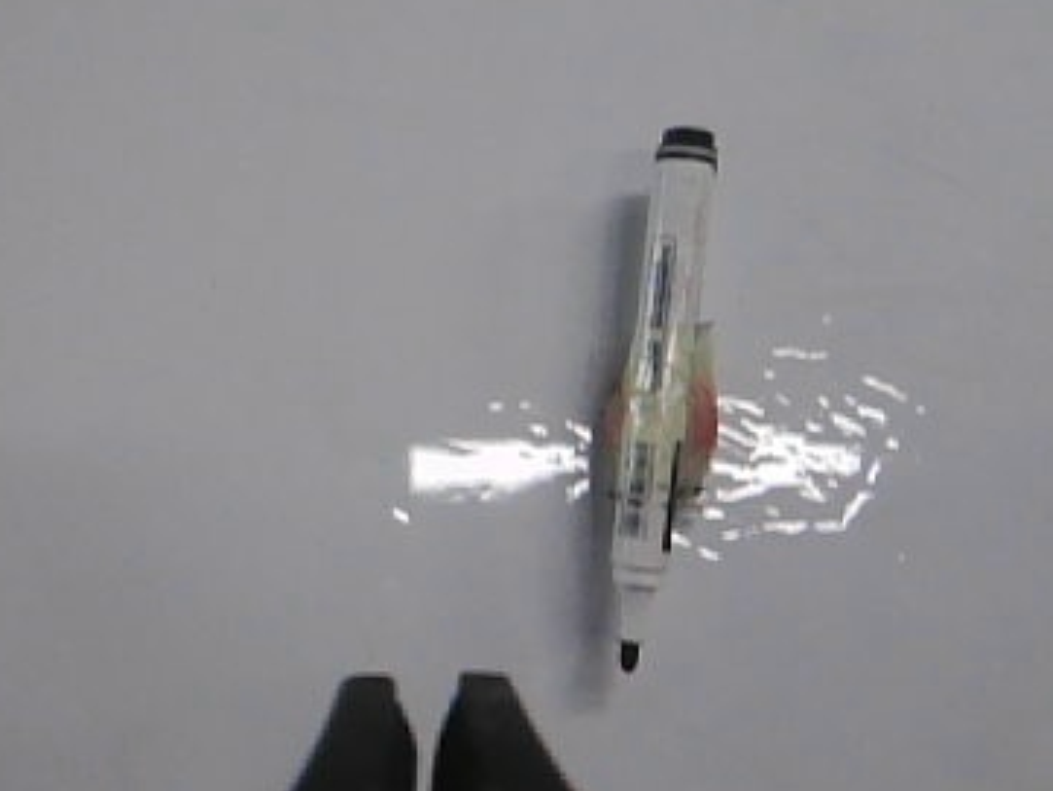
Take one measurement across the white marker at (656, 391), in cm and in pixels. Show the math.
Real size: about 13.5 cm
Edge pixels: (627, 670), (684, 130)
Size in pixels = sqrt((684 - 627)^2 + (670 - 130)^2) = 543 px
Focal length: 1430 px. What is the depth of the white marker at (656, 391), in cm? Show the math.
Distance = focal length * real size / size in pixels = 1430 * 13.5 / 543 = 35.6 cm
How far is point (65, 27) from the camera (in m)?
0.361
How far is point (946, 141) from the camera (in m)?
0.379
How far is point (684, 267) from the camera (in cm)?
35.8
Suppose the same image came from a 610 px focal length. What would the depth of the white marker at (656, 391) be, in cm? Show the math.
Distance = focal length * real size / size in pixels = 610 * 13.5 / 543 = 15.2 cm
